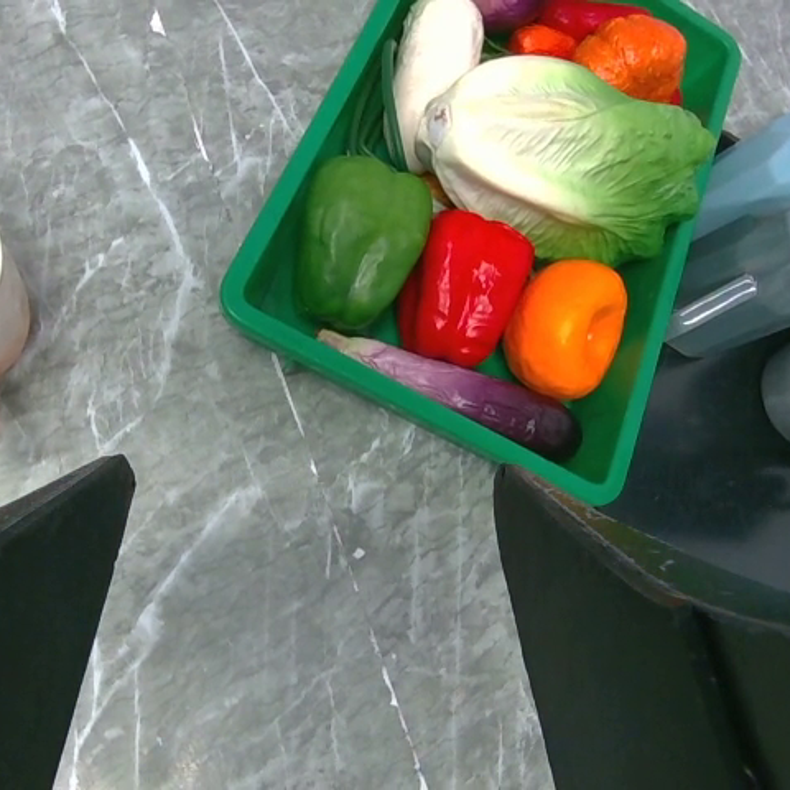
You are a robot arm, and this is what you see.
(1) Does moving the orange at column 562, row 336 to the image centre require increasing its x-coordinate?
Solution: no
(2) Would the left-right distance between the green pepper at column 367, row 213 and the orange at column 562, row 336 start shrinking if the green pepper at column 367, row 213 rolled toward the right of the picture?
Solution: yes
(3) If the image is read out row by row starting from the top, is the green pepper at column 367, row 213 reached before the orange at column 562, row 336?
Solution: yes
